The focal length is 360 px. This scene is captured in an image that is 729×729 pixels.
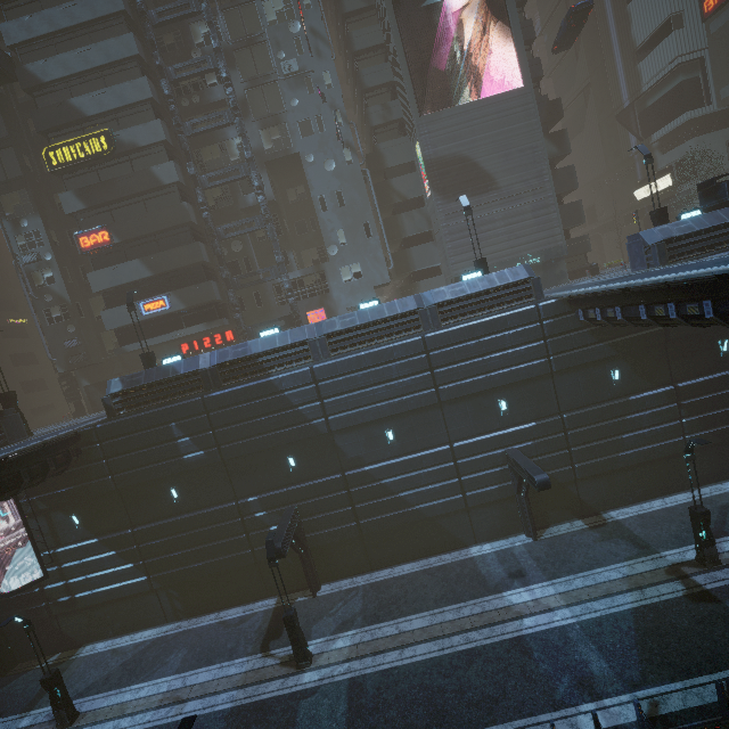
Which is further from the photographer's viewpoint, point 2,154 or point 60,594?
point 2,154

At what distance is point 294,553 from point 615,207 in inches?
2201

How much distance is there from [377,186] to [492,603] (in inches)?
1197

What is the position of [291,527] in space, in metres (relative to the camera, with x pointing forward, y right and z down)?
(18.05, -3.64, 8.09)

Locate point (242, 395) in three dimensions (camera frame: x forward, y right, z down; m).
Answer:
(19.05, -6.40, 1.64)

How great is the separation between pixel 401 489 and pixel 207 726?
1217cm

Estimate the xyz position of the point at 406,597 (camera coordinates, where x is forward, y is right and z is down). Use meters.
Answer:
(17.78, 2.03, 11.36)

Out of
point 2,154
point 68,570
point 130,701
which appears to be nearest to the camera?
point 130,701

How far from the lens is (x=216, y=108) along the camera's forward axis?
98.9 feet

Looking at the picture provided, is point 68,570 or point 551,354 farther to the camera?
point 68,570

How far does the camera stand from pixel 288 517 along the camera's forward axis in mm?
18422

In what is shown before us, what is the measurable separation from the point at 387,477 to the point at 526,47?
120 ft

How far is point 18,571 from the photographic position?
20.1m

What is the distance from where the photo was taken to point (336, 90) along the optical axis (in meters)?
29.2

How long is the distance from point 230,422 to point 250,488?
151 inches

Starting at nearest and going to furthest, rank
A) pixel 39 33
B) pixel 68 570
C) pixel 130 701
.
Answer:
pixel 130 701 < pixel 68 570 < pixel 39 33

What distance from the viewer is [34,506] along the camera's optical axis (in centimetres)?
1972

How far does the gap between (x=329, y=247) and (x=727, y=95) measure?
40.8 metres

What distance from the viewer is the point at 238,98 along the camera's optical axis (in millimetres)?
29234

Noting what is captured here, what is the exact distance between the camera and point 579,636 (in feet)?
44.7

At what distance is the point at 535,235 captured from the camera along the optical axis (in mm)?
28891

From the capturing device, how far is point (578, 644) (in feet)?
43.8

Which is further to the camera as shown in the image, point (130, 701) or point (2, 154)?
point (2, 154)
